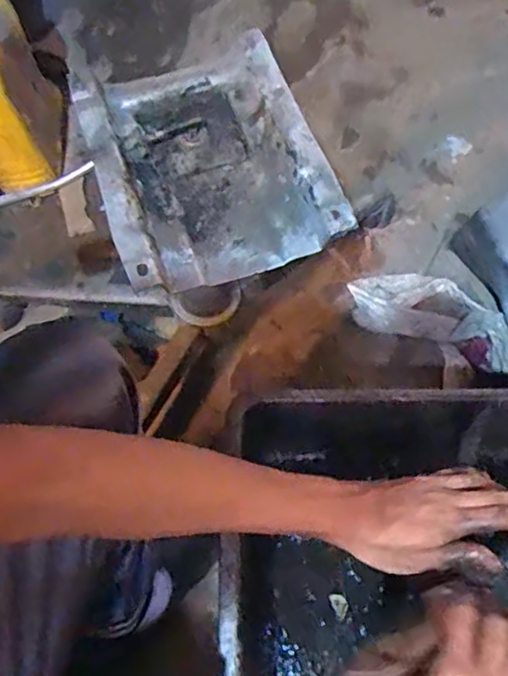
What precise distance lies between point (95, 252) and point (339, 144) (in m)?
0.43

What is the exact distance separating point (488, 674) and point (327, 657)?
230 millimetres

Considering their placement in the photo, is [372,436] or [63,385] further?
[372,436]

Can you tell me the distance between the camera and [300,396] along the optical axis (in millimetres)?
527

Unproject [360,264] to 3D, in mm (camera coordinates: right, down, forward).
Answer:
(158, -109, 914)

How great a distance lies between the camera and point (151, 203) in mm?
483

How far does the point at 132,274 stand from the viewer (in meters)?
0.45

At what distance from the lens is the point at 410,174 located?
0.98m

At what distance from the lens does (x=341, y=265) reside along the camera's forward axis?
907 millimetres

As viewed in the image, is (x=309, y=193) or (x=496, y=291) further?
(x=496, y=291)

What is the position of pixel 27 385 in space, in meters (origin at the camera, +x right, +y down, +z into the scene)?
(-0.143, 0.030, 0.379)

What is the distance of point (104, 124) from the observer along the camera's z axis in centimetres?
50.1

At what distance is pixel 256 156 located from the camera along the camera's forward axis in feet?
1.68

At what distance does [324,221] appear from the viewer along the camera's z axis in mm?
465

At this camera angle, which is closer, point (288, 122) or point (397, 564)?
point (397, 564)

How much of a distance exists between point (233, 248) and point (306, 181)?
0.08 meters

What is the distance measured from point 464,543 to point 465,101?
33.73 inches

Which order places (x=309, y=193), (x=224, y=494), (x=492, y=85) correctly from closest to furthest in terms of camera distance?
1. (x=224, y=494)
2. (x=309, y=193)
3. (x=492, y=85)

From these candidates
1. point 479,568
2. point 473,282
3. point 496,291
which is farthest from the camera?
point 473,282

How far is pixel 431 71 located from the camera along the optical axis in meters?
1.10

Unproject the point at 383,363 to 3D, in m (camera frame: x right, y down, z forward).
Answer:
(0.186, 0.037, 0.878)

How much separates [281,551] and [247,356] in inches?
13.71

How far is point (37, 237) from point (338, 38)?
0.64m
